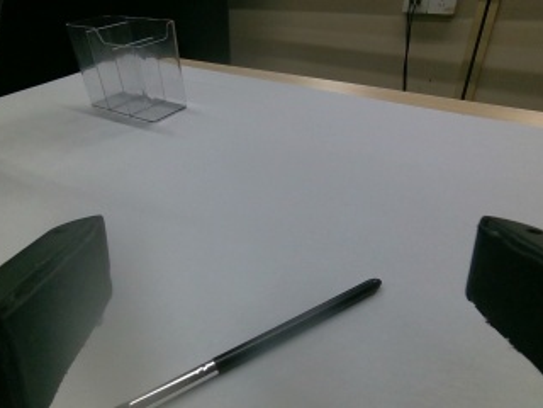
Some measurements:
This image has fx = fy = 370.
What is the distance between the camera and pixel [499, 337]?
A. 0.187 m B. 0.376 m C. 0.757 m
A.
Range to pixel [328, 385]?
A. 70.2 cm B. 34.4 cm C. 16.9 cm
C.
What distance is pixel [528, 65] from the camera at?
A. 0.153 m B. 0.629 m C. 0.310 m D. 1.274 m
D.
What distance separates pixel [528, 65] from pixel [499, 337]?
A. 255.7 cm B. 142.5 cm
B.
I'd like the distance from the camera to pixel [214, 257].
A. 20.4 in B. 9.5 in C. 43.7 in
B.
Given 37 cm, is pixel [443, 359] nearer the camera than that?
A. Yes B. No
A.
